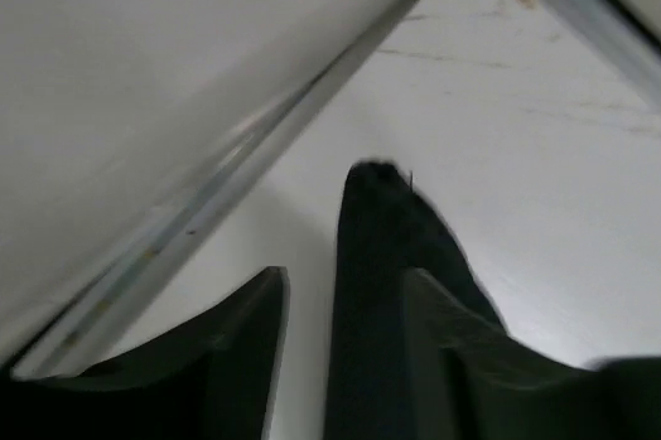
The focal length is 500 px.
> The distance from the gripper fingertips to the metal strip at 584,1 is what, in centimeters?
38.4 centimeters.
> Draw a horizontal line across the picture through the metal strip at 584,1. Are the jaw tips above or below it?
Below.
